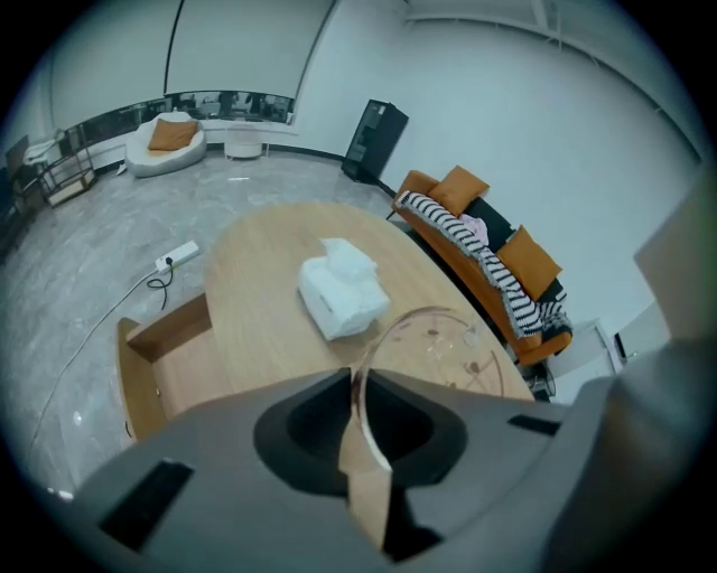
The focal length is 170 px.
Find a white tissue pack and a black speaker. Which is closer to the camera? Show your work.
White tissue pack: pixel (343, 292), depth ~ 20.0 cm
Black speaker: pixel (375, 139), depth ~ 165.7 cm
Compare the depths: 20.0 < 165.7
Closer: white tissue pack
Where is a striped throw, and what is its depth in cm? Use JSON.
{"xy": [493, 263], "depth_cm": 100.4}
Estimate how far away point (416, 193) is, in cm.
130.0
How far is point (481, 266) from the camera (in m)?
0.972
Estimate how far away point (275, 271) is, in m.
0.246
